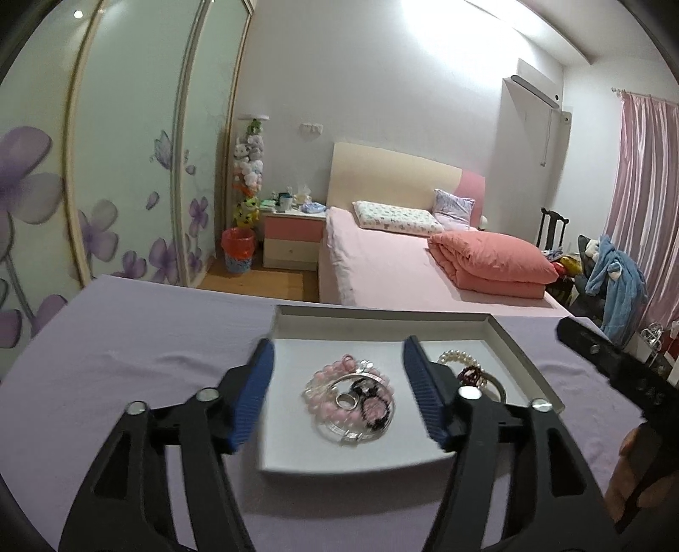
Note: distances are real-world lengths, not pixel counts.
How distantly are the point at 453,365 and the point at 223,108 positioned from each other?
6.965 ft

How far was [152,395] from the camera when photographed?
0.192m

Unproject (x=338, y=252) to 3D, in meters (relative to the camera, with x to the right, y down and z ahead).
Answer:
(-0.004, -0.129, 1.411)

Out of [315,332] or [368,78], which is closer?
[315,332]

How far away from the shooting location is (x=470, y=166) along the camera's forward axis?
210.8 centimetres

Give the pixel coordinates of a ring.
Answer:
(348, 399)

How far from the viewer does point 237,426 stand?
6.6 centimetres

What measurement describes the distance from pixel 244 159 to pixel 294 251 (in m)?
0.813

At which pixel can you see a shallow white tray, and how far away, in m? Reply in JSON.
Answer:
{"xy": [382, 316], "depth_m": 0.340}

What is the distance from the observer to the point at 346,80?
170.3cm

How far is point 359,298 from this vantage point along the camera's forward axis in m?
1.005

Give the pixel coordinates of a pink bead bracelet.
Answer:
[323,404]

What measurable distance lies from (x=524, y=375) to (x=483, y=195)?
2392 millimetres

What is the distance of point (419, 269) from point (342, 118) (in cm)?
140.6

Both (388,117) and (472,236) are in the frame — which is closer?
(472,236)

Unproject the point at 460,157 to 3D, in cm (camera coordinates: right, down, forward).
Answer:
(112.2, -109.8, 206.5)

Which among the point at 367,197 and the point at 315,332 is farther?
the point at 367,197

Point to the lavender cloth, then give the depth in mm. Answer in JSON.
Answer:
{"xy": [127, 340], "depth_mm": 243}

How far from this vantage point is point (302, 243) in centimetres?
194.3

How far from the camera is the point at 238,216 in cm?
193.2

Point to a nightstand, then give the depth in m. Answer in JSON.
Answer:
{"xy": [293, 238], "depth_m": 1.920}

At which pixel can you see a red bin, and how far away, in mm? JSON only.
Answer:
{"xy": [238, 251], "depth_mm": 1806}

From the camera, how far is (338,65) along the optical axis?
1.631 meters
